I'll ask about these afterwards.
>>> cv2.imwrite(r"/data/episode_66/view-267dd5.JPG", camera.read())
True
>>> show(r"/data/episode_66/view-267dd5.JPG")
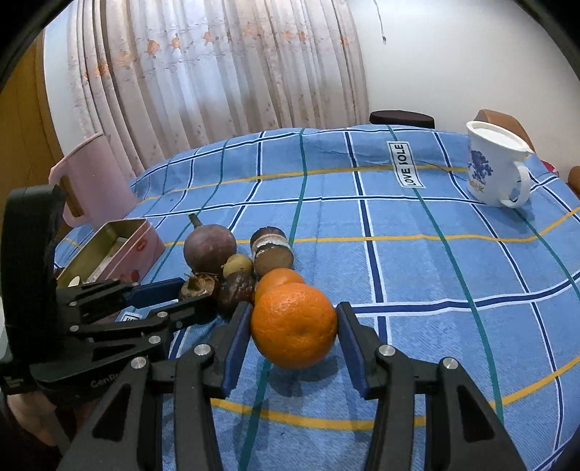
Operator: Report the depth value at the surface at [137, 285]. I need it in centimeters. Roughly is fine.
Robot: 15 centimeters
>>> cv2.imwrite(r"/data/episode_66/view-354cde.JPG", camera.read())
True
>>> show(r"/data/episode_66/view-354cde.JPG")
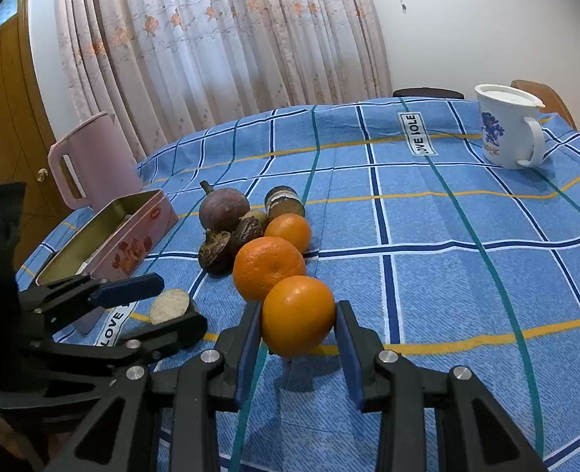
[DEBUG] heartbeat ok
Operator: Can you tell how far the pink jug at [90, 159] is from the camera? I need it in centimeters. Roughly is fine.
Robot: 40 centimeters
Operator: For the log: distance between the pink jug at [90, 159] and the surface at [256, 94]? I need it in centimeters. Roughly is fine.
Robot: 112 centimeters
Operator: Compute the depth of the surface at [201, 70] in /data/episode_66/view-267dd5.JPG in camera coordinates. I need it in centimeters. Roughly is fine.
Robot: 85 centimeters
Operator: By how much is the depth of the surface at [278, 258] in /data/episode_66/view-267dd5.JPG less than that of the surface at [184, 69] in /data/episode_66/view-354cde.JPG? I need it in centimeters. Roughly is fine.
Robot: 80 centimeters
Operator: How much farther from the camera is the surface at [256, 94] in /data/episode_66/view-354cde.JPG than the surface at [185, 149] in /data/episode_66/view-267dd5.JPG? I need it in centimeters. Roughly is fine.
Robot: 31 centimeters
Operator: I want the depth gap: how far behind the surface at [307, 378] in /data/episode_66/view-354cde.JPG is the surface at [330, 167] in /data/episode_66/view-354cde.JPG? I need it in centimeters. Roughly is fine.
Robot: 20 centimeters
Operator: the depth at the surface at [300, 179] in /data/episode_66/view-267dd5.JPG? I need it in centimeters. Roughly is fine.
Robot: 33 centimeters
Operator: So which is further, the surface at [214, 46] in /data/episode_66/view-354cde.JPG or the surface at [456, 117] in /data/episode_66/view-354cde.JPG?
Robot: the surface at [214, 46] in /data/episode_66/view-354cde.JPG
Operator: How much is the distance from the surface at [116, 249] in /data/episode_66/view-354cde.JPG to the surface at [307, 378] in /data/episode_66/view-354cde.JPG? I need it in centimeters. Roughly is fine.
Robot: 23 centimeters
